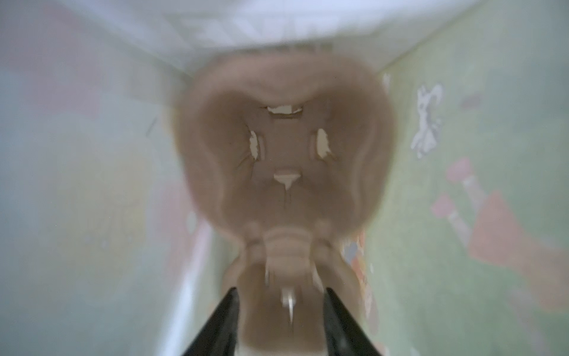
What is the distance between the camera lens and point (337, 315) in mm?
75

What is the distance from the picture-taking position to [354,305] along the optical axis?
9.5 centimetres

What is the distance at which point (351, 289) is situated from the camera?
0.324 ft

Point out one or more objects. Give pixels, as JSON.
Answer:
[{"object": "pulp carrier", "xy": [283, 154]}]

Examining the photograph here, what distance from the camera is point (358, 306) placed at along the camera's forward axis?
0.101 m

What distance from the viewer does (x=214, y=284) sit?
143 mm
